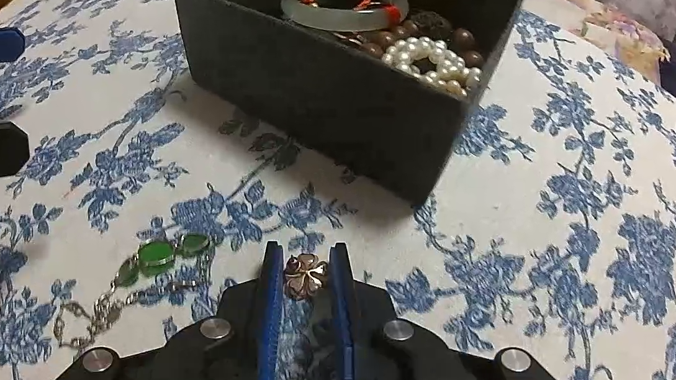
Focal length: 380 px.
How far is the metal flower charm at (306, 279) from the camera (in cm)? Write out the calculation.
True size ≈ 1.6 cm
Opposite edges: (306, 253), (306, 299)
Size in pixels = 299 − 253 = 46 px
Depth = focal length × true size / size in pixels = 380 × 1.6 / 46 = 13.2 cm
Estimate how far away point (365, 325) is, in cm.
8.2
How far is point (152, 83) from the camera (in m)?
0.19
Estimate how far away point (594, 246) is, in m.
0.13
